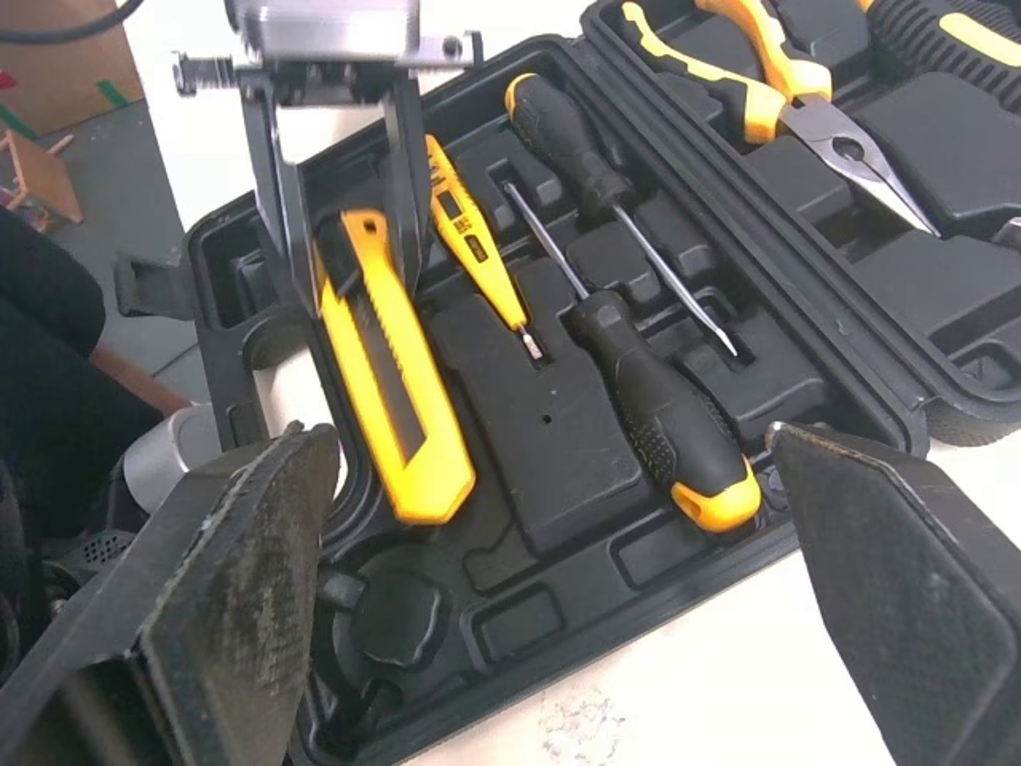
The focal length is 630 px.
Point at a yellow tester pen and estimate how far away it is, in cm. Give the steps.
Location: (465, 222)
Edges: (458, 260), (494, 242)
Apparent span = sqrt((494 - 458)^2 + (260 - 242)^2) = 40 px
Actual span: about 1.5 cm
Depth = focal length * actual span / apparent span = 630 * 1.5 / 40 = 23.6 cm
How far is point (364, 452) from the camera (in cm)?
20.4
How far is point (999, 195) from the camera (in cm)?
18.7
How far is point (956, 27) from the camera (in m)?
0.214
